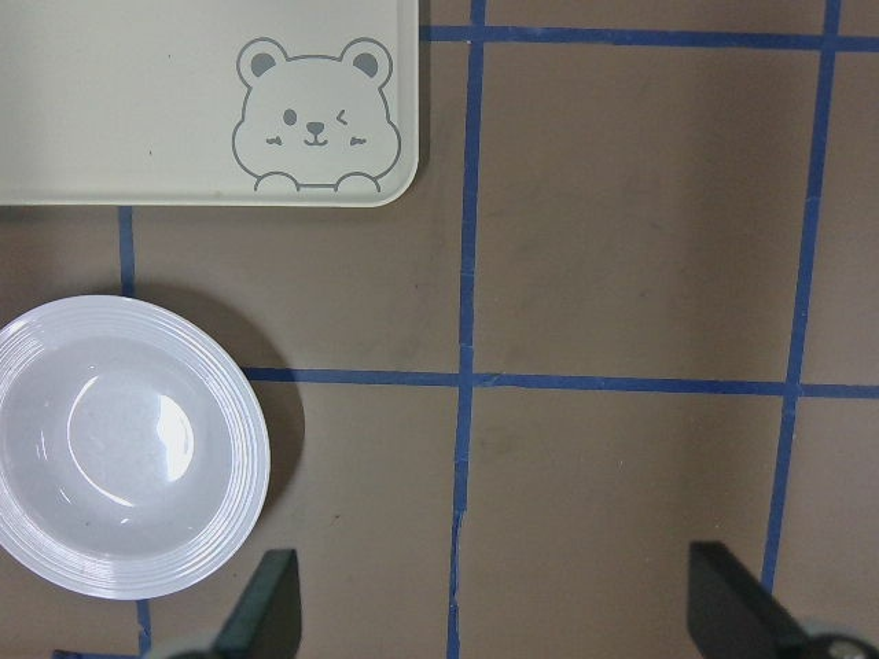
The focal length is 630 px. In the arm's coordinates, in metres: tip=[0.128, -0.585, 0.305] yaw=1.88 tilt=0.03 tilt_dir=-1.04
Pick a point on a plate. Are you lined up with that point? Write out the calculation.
Plate: pixel (135, 438)
Spot straight below the gripper: (470, 367)
Error right in the image ≈ -0.251 m
Error up in the image ≈ -0.049 m
Image right, in the arm's axes = (cos(yaw), sin(yaw)) = (cos(1.88), sin(1.88)) = (-0.304, 0.953)
Image up, in the arm's axes = (-sin(yaw), cos(yaw)) = (-0.953, -0.304)
Move = error right × image right + error up × image up = -0.251 × (-0.304, 0.953) + (-0.049) × (-0.953, -0.304) = (0.123, -0.224) m
Goal = tip + move = (0.128, -0.585) + (0.123, -0.224) = (0.251, -0.809) m
Length of the move = √(0.123² + (-0.224)²) = 0.256 m
Lined up (within 0.02 m)? 0.256 ≥ 0.02, so no
